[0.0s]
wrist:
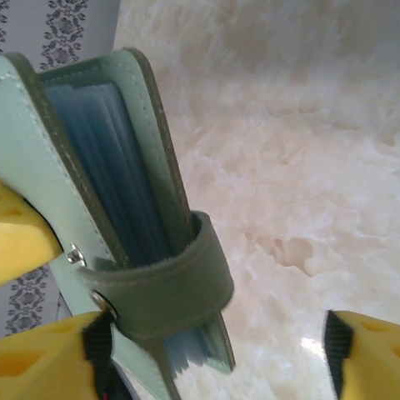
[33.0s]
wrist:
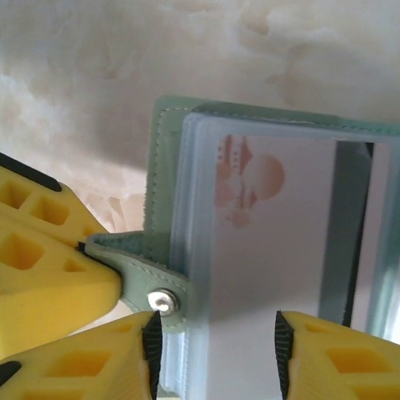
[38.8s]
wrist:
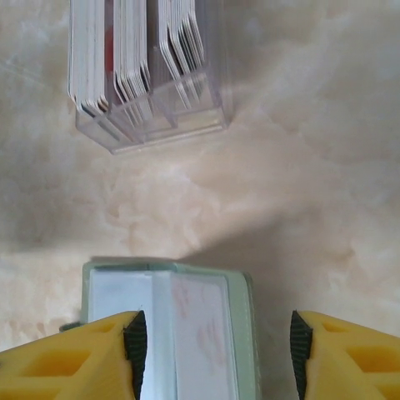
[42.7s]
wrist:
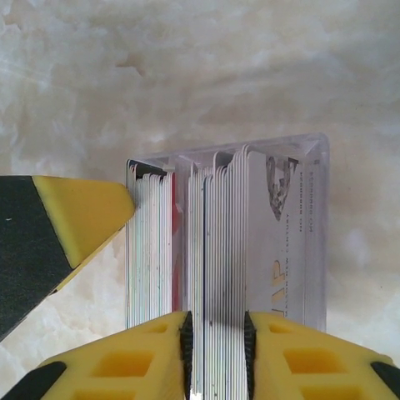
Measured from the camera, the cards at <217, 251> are 11.5 cm away.
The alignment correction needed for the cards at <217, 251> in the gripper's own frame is 0.0 cm to the left and 0.7 cm up.
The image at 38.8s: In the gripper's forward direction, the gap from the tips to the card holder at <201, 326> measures 6.5 cm.
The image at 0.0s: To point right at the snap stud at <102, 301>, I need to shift 3.0 cm to the left and 1.4 cm up.
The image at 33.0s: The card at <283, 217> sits 3.7 cm from the gripper's fingertips.
